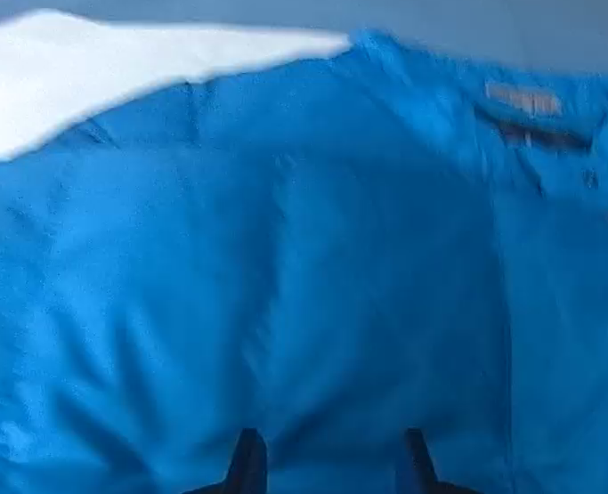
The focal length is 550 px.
How much extra depth does the point at (590,258) have over the point at (363,330), in centimeters? Answer: 2.6 cm
depth of the point at (149,408)
Measure in centimeters. Answer: 12.3 cm
I want the depth gap: how far behind the point at (465,130) is the point at (47,76), in centimeters? Answer: 3.4 cm
Camera-to-point at (51,491) range, in centimeters? Answer: 11.0 cm
I need to know: is the point at (188,126) over 9 cm from the camera? Answer: yes
Say how far the point at (590,258) is from the point at (465,130). Measure in centimeters. Answer: 7.7 cm
